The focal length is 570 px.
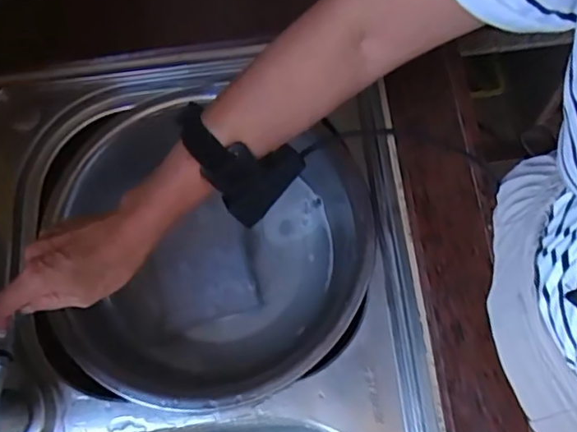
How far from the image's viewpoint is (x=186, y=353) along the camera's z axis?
609mm

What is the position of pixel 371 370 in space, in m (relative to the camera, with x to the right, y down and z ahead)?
(0.072, 0.136, 0.505)

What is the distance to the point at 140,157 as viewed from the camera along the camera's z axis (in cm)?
62.6

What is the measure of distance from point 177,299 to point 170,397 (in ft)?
0.508

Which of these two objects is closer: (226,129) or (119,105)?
(226,129)

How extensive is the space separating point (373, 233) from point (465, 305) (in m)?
0.107

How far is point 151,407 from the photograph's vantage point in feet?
1.665

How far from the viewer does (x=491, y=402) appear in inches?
18.24

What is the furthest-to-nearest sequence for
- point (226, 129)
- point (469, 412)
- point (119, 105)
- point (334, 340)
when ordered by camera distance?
point (119, 105)
point (334, 340)
point (469, 412)
point (226, 129)

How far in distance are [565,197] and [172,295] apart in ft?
1.394

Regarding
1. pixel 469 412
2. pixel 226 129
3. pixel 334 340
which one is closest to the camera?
pixel 226 129

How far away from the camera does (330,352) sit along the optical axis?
51.1 cm

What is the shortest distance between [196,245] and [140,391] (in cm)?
20.1

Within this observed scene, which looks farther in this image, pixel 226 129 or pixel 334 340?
pixel 334 340

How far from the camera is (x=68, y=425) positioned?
510mm

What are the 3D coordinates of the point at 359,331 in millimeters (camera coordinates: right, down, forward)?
(63, 103, 512)

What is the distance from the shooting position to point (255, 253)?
652 mm

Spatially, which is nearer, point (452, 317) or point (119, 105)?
point (452, 317)

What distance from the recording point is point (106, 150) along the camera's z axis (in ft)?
2.006

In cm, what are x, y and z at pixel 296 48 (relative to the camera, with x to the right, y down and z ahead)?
(0.5, -10.5, 36.1)

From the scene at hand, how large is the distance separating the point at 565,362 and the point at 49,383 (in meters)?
0.427

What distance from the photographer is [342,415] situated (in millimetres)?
501

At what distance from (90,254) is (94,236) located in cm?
1.3
